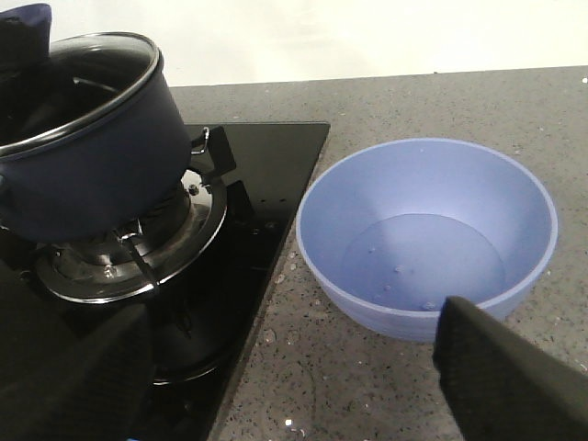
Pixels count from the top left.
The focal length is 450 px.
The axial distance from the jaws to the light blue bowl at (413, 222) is 0.214 m.
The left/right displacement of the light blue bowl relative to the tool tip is 0.090 m right.
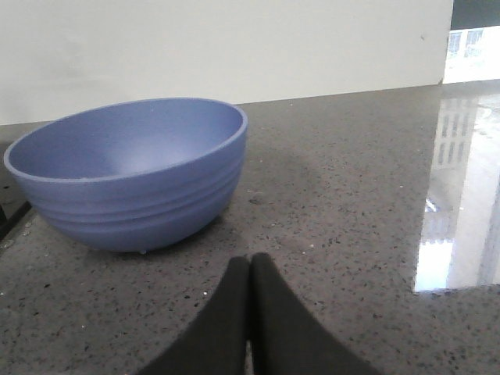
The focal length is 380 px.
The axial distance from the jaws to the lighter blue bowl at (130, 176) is 0.076 m.
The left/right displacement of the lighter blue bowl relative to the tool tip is 0.059 m left.
